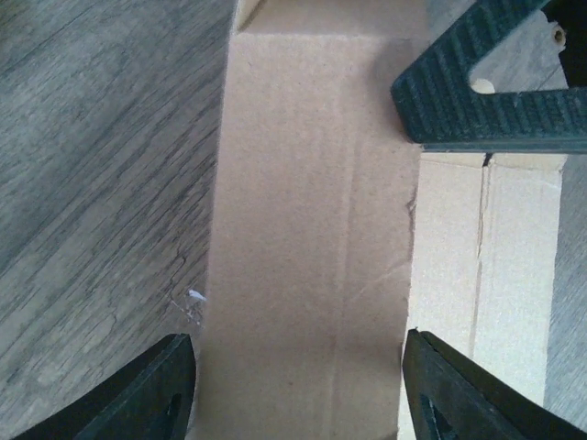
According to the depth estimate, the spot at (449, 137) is 79mm from the camera.
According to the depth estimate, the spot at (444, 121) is 78mm from the camera.
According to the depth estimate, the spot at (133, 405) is 64mm from the camera.
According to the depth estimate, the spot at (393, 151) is 88mm from the camera.
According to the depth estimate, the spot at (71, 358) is 177mm from the camera.
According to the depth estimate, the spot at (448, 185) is 201mm from the camera.
